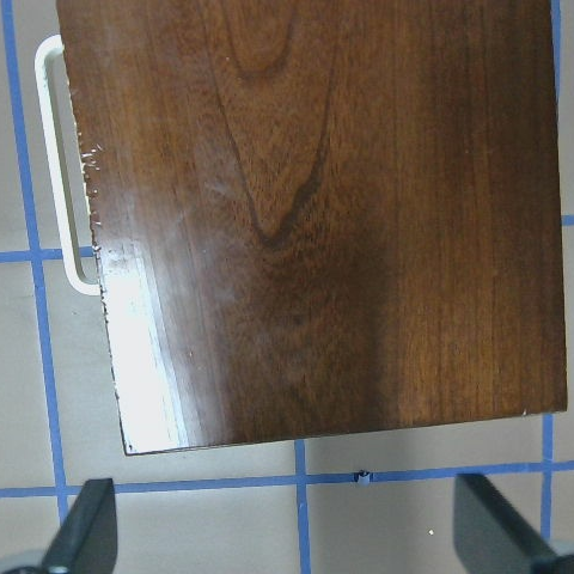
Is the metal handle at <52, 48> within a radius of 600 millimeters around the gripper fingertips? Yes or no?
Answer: yes
